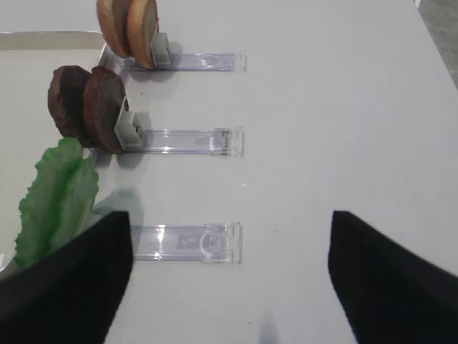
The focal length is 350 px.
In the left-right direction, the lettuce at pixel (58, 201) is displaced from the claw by 12.8 centimeters to the left.
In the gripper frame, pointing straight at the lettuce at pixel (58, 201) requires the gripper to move down.
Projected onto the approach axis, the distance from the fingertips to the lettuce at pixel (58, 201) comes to 12.9 centimeters.
